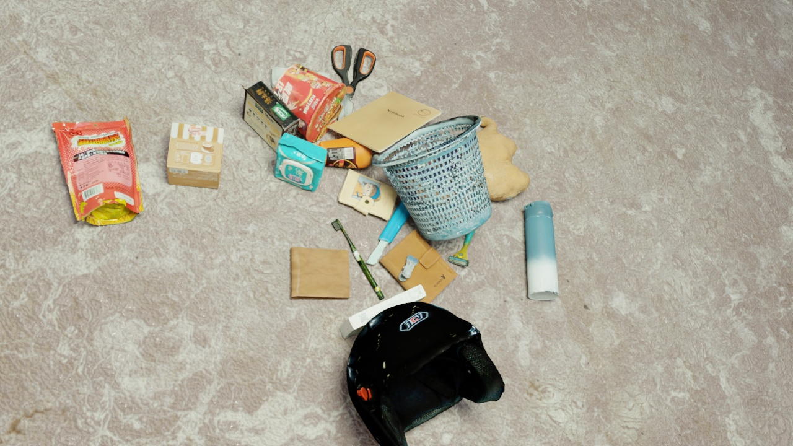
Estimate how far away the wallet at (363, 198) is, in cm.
117.9
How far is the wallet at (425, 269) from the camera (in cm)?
114.8
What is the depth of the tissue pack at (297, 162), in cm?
109.8
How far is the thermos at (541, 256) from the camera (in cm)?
123.4
